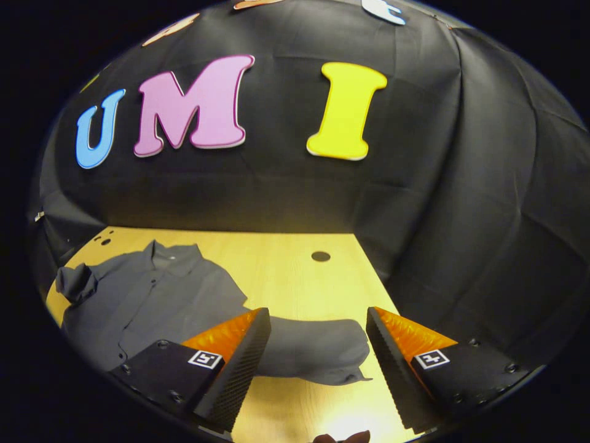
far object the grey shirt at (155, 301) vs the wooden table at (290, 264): the wooden table
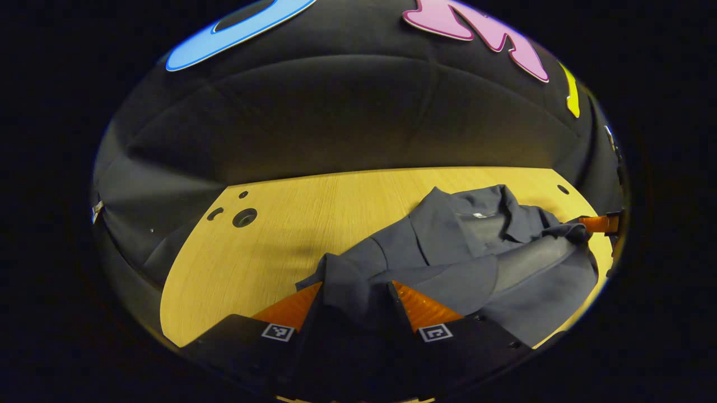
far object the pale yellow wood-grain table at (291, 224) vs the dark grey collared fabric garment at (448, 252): the pale yellow wood-grain table
